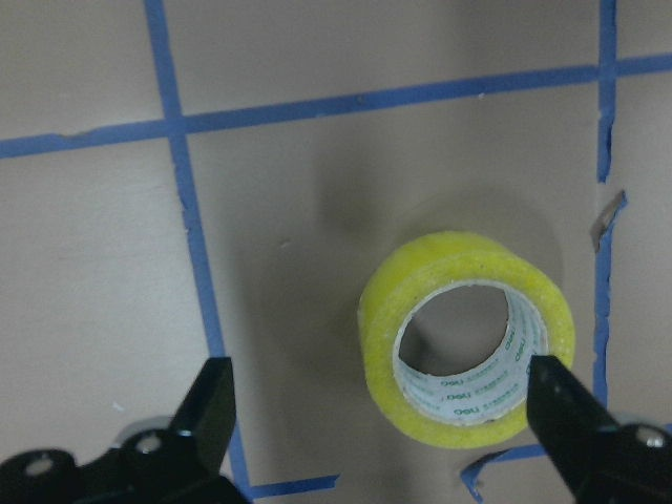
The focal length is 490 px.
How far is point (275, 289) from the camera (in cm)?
29.1
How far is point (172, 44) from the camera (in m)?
0.25
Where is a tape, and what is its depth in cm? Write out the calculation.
Pixel: (473, 408)
Endpoints: (394, 424), (518, 257)
Apparent span = √((518 - 394)² + (424 - 257)²) = 208 px
Real span ≈ 10.9 cm
Distance from the camera = focal length × real span / apparent span = 490 × 10.9 / 208 = 25.7 cm
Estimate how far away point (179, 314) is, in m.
0.29
